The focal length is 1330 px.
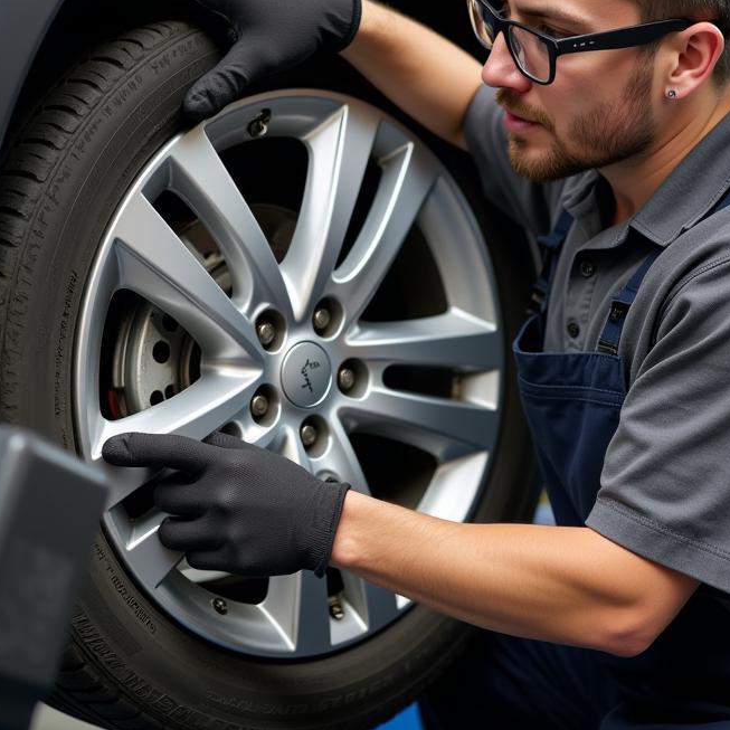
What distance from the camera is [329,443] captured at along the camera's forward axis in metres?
1.44

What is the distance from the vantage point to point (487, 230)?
66.6 inches

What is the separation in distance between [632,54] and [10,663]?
0.95 meters

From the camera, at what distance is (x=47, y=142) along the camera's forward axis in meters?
1.17

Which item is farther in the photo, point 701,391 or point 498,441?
point 498,441

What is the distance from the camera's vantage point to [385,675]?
1526 millimetres

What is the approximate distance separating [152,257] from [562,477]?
0.56 metres

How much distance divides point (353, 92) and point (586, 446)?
475 mm

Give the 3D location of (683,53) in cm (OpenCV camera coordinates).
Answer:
(34, -33, 140)

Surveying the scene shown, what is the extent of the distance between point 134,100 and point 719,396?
0.61m

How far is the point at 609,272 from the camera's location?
1486mm

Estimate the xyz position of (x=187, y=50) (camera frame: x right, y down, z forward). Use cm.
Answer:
(-17, -31, 128)

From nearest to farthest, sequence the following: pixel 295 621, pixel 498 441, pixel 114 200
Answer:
pixel 114 200 → pixel 295 621 → pixel 498 441

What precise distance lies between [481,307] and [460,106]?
250 millimetres

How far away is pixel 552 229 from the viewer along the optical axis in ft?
5.26

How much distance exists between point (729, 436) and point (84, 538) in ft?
2.31

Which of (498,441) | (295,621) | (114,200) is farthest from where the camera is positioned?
(498,441)

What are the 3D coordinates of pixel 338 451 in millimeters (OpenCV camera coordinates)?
(-29, 93, 1441)

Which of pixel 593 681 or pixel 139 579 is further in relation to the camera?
pixel 593 681

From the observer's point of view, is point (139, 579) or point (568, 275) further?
point (568, 275)

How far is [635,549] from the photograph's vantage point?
1.25 meters

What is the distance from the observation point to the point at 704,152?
1.43 meters

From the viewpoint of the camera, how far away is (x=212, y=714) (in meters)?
1.34
